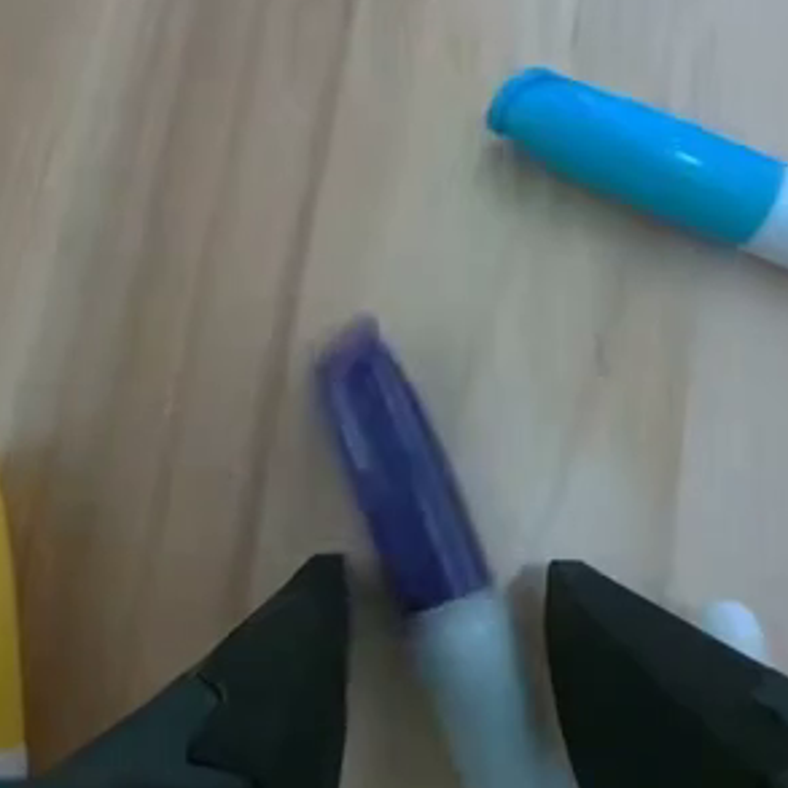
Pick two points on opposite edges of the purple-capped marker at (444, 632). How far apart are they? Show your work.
Physical span: about 1.1 cm
Edges: (412, 645), (505, 610)
Span in pixels = sqrt((505 - 412)^2 + (645 - 610)^2) = 99 px
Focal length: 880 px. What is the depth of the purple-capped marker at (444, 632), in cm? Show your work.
Depth = focal length * physical span / span in pixels = 880 * 1.1 / 99 = 9.8 cm
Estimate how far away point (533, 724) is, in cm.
10.0
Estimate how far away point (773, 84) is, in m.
0.119
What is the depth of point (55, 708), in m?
0.102
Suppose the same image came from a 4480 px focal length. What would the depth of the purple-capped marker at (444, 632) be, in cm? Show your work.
Depth = focal length * physical span / span in pixels = 4480 * 1.1 / 99 = 49.8 cm
